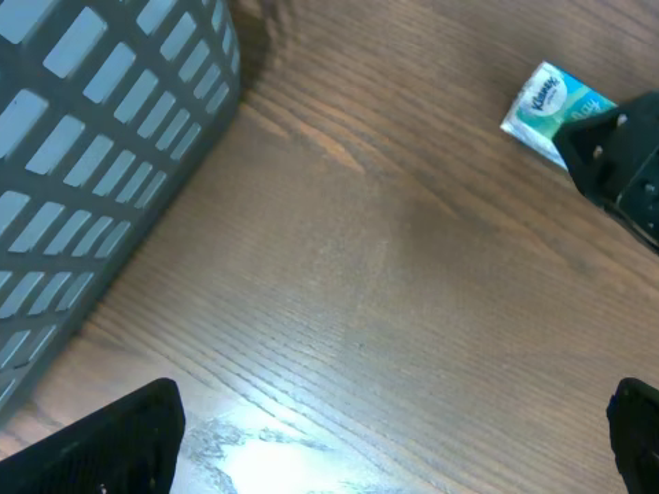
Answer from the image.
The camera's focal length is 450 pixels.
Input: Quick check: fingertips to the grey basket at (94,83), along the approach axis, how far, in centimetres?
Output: Roughly 11.7 cm.
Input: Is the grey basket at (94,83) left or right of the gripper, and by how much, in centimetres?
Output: Left 11.9 cm.
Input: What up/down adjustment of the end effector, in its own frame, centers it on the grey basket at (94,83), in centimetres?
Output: Up 5.4 cm.
